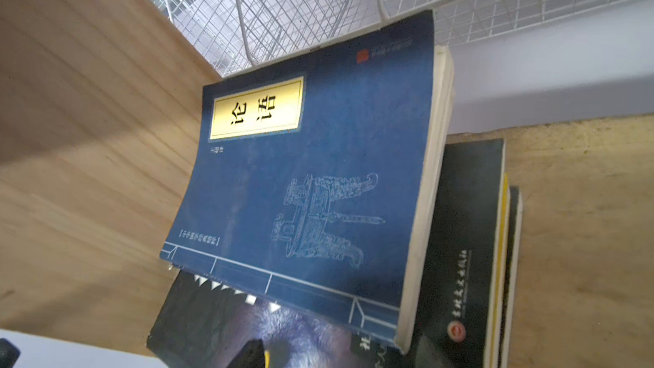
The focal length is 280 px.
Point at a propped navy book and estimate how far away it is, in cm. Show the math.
Position in the image: (303, 220)
Edges: (283, 305), (352, 38)
Apparent size = √((352 − 283)² + (305 − 38)²) = 276 px
True size ≈ 12.9 cm
Depth = focal length × true size ÷ apparent size = 280 × 12.9 ÷ 276 = 13.1 cm
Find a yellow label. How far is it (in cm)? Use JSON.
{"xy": [264, 110], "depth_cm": 18.2}
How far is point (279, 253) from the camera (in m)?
0.140
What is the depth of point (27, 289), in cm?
15.3
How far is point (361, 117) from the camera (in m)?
0.134
